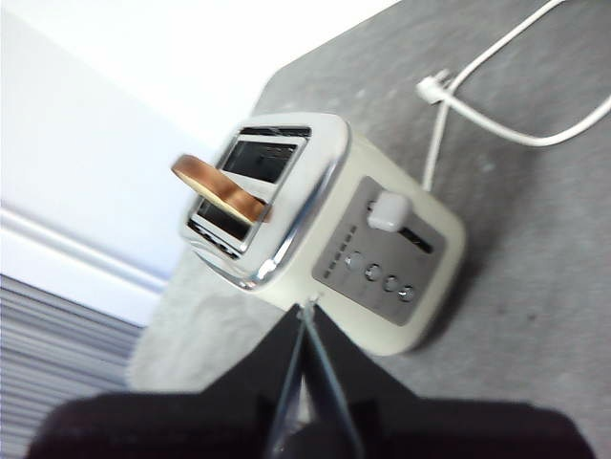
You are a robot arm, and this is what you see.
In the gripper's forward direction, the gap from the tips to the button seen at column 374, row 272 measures 176 millimeters.
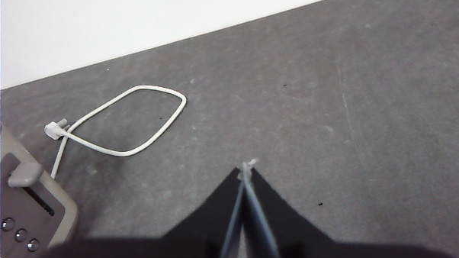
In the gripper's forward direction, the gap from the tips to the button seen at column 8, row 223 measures 167 millimeters.
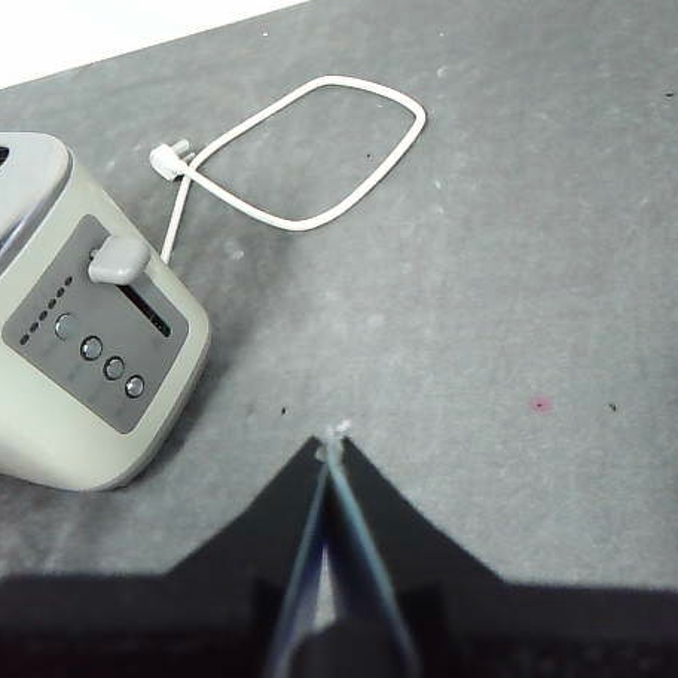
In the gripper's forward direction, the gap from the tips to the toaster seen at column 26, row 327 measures 195 millimeters.
